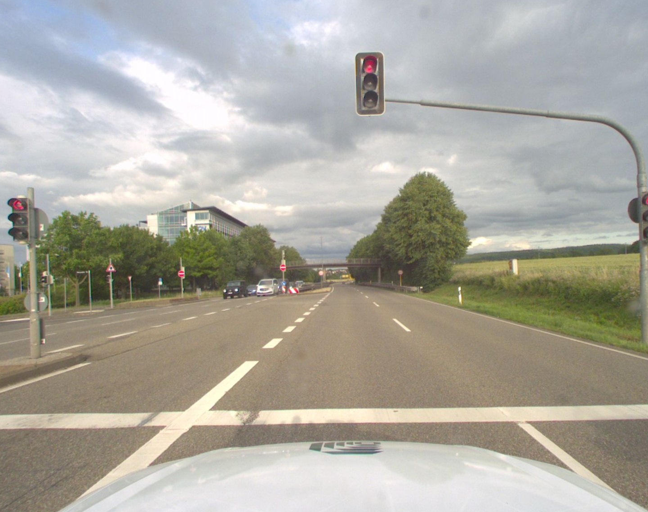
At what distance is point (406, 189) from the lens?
49893 mm

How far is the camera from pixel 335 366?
7.58 metres

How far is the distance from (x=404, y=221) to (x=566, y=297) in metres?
27.7

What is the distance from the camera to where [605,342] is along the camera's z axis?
9602 mm

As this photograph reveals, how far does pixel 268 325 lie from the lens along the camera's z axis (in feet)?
50.0

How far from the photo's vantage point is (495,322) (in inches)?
570

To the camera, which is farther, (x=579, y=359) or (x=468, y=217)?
(x=468, y=217)

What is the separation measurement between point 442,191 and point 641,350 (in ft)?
147

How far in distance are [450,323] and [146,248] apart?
50746mm

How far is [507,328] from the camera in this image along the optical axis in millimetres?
12517

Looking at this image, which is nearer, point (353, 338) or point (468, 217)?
point (353, 338)

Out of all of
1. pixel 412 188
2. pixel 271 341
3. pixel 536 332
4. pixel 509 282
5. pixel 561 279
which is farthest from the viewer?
pixel 412 188

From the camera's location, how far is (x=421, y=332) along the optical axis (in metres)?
12.0

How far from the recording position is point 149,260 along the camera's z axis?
190ft

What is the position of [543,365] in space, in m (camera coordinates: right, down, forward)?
(3.77, 1.85, 7.24)

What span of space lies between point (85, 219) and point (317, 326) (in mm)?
48708

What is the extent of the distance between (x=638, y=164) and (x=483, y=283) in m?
23.0

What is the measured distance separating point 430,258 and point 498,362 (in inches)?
1534

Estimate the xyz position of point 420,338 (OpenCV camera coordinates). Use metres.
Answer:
(2.47, 2.07, 10.86)

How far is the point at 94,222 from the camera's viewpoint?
165 feet

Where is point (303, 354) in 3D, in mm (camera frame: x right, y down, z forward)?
(-400, 1991, 8789)

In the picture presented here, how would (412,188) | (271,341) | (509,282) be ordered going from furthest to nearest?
(412,188), (509,282), (271,341)

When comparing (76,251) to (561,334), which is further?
(76,251)
